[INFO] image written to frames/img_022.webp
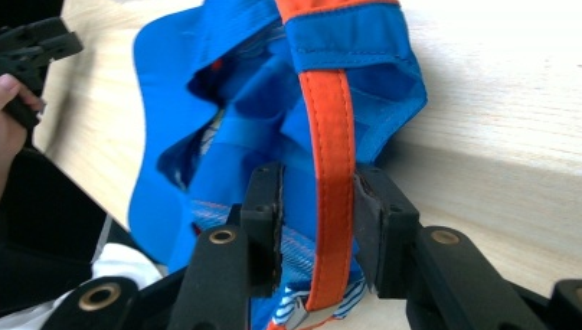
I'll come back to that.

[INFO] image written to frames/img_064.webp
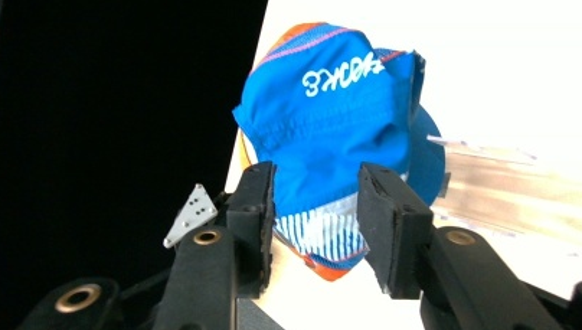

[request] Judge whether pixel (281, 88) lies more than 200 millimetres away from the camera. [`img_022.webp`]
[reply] No.
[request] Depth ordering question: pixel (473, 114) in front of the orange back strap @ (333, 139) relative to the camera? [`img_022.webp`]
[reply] No.
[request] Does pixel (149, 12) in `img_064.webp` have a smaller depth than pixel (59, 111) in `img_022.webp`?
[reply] No.
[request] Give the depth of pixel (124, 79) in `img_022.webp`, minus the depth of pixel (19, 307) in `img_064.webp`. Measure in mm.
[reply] -655 millimetres.
